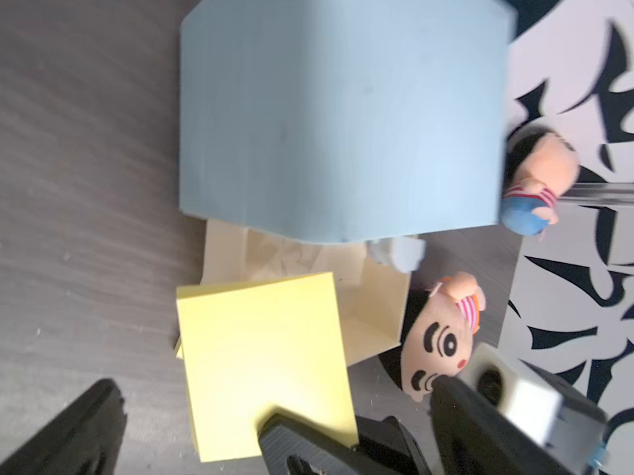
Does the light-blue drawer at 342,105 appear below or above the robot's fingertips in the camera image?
above
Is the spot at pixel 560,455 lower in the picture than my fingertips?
yes
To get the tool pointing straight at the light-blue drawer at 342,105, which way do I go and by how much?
28 millimeters to the right, 64 millimeters up
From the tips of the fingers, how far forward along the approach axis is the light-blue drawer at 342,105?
70 millimeters
